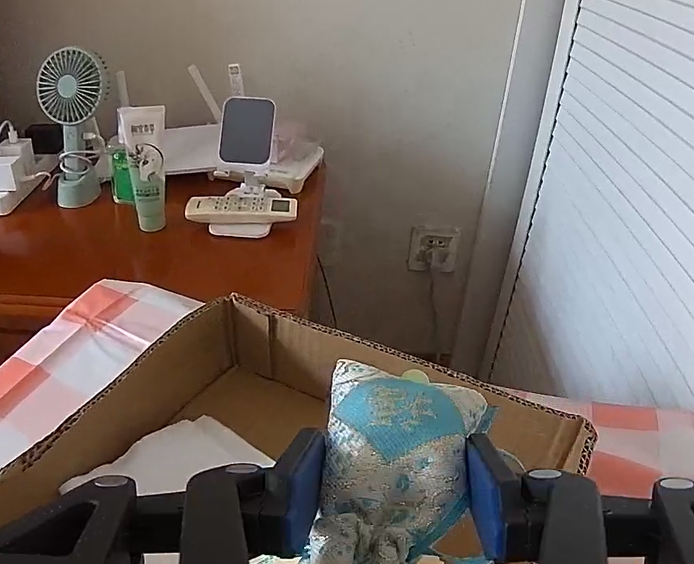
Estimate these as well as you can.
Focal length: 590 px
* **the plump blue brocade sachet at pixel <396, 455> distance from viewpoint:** 121 millimeters
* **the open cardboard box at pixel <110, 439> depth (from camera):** 331 millimeters
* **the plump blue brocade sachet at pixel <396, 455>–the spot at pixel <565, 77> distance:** 813 millimeters
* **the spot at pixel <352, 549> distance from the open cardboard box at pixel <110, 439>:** 261 millimeters
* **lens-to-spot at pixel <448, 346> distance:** 1172 millimeters
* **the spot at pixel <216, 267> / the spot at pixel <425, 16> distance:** 489 millimeters
